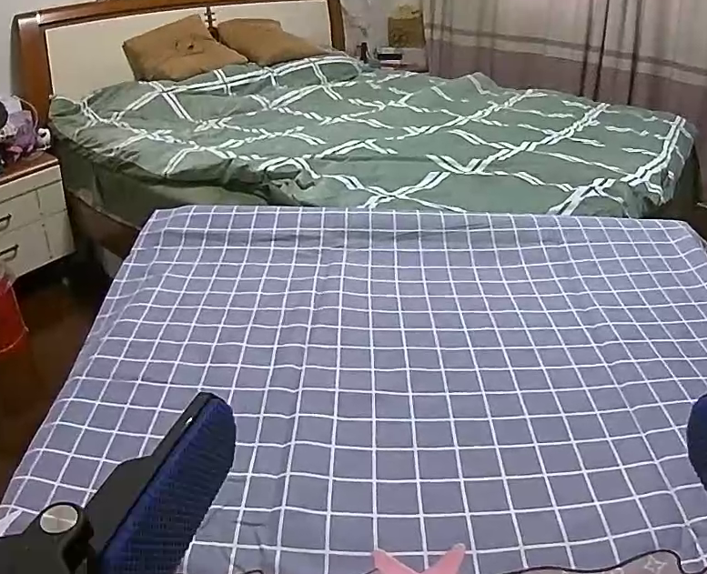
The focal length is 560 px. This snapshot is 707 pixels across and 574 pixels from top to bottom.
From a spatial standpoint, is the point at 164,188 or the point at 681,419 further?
the point at 164,188

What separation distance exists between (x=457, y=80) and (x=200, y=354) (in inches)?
88.27

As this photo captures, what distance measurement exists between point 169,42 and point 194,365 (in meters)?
2.25

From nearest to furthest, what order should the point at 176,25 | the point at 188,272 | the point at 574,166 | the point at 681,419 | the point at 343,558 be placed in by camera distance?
the point at 343,558 → the point at 681,419 → the point at 188,272 → the point at 574,166 → the point at 176,25

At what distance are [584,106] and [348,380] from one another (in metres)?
2.10

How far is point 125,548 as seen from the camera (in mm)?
72

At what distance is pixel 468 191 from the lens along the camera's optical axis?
1.23 meters

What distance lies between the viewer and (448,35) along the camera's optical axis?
3334 mm

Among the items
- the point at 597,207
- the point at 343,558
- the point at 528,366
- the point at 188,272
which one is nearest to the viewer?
the point at 343,558

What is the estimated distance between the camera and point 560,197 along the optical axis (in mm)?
1142

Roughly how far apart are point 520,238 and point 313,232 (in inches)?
8.99

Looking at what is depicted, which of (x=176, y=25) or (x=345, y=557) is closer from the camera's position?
(x=345, y=557)

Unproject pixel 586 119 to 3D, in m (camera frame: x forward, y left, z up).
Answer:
(1.939, -0.877, 0.640)

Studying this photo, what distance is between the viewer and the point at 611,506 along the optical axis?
0.30 m

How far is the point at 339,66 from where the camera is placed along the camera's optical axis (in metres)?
2.63

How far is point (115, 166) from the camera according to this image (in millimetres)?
1622

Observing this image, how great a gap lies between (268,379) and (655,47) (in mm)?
3081

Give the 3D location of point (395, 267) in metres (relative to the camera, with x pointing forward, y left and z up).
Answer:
(0.566, -0.042, 0.019)

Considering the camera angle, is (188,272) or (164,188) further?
(164,188)

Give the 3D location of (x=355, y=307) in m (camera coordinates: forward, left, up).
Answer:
(0.507, -0.001, -0.018)

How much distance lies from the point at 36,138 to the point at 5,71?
0.37 metres

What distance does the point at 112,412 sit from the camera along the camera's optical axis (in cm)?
38.6

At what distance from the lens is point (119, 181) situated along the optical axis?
161.8cm
